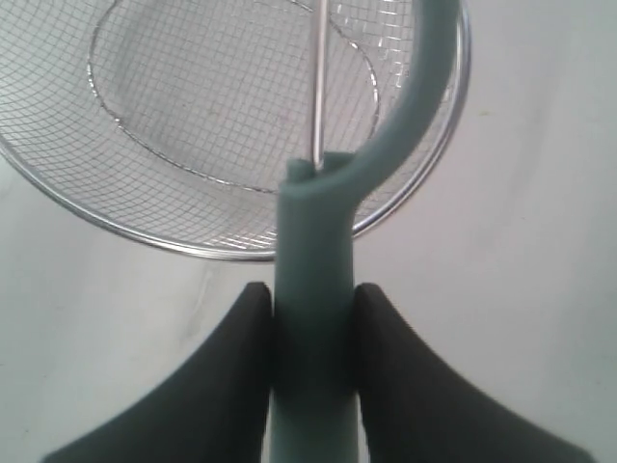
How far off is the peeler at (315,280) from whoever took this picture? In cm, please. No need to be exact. 11 centimeters.
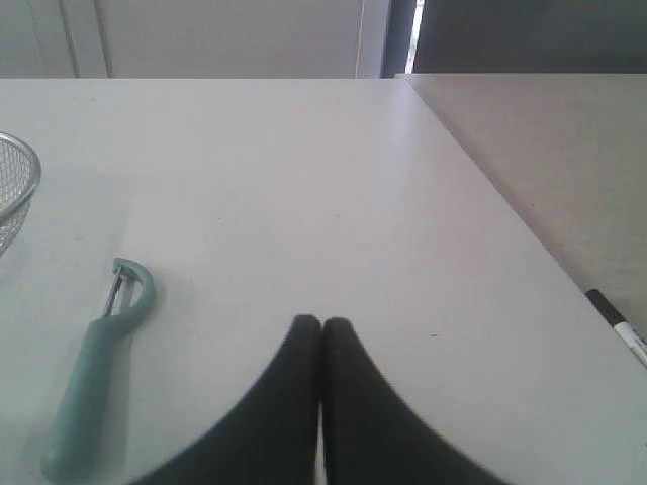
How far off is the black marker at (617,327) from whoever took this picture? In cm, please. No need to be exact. 32 centimeters.
